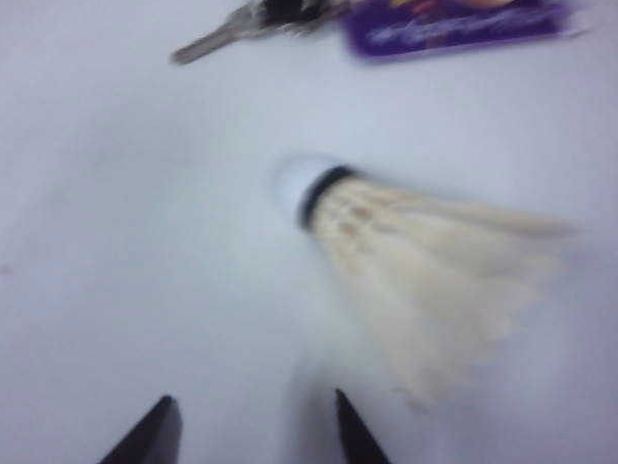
Operator: What translation, sideways and vertical only, points the jaws at the keys at pixel (241,19), in mm?
Robot: left 18, up 57
Operator: Robot, how far forward along the tool axis is the keys at pixel (241,19) from your fingertips, in mm?
Robot: 161
